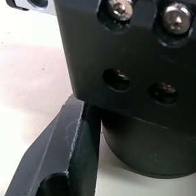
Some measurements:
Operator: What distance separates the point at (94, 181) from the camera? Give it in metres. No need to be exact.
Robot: Roughly 0.08 metres from the viewpoint.
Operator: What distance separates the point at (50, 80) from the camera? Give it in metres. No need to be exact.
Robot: Roughly 0.12 metres from the viewpoint.
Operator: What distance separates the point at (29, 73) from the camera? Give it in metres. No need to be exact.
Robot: Roughly 0.13 metres from the viewpoint.
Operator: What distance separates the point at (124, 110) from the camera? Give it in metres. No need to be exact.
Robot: Roughly 0.06 metres from the viewpoint.
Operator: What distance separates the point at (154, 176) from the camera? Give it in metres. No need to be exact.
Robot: Roughly 0.09 metres from the viewpoint.
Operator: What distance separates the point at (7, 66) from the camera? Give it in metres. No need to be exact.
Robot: Roughly 0.13 metres from the viewpoint.
